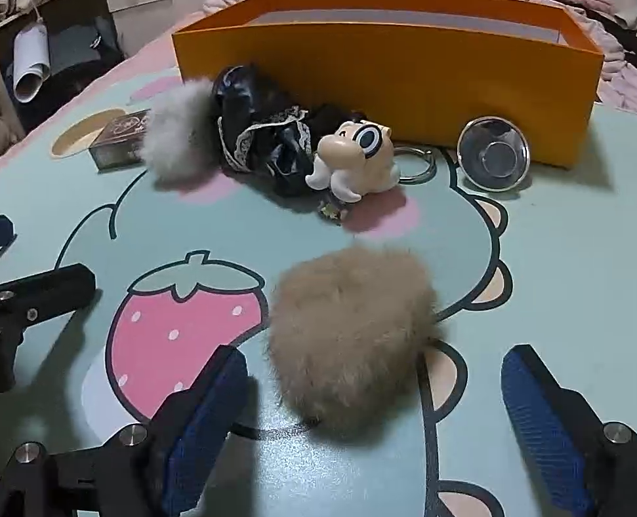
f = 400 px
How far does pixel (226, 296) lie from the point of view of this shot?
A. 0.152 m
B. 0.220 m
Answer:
A
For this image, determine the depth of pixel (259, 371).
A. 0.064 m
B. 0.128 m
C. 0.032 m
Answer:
B
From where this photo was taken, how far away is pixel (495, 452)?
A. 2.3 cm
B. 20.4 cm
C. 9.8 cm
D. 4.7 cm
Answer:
C
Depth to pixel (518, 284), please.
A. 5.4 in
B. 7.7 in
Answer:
A
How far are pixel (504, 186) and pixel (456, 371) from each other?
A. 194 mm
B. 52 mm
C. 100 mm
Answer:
C
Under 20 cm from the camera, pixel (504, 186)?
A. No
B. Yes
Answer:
B
